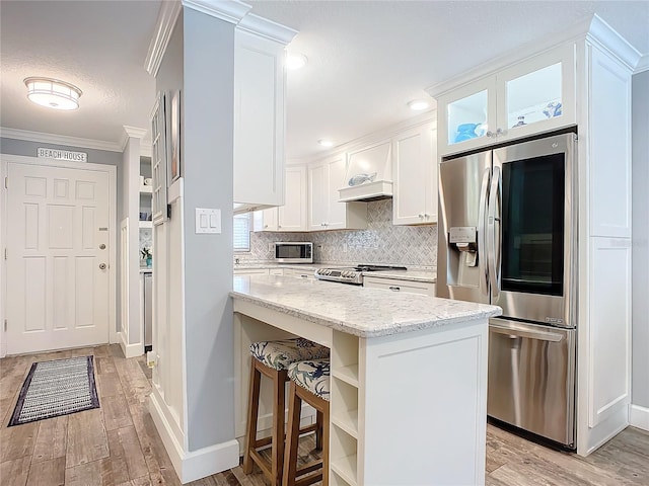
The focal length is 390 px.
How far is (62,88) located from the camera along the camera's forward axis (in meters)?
2.82

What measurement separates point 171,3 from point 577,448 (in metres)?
3.10

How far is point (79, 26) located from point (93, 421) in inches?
92.4

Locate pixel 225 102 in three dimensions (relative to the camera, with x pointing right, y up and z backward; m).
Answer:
(-0.49, 0.70, -1.93)

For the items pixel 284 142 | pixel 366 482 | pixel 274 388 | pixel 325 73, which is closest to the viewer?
pixel 366 482

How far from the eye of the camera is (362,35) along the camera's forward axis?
2.16 m

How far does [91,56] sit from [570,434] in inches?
140

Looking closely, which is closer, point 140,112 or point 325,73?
point 325,73

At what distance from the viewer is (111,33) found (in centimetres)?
214

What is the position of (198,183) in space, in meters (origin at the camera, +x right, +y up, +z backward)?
(-0.61, 0.29, -1.86)

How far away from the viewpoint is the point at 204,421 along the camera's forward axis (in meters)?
1.88

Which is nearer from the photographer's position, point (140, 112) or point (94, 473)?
point (94, 473)

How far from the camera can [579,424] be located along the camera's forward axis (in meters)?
2.09

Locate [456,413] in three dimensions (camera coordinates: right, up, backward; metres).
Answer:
(0.47, -0.61, -1.38)

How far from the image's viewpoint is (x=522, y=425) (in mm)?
2264

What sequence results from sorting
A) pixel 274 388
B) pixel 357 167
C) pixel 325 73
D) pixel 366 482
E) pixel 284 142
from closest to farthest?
pixel 366 482
pixel 274 388
pixel 284 142
pixel 325 73
pixel 357 167

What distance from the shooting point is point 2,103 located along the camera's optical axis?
3150 mm

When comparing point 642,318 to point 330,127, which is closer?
point 642,318

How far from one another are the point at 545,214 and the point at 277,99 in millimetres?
1649

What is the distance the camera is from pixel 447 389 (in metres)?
1.34

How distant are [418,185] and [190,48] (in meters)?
2.30

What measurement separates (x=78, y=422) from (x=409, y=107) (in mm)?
3346

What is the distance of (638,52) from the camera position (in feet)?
7.52
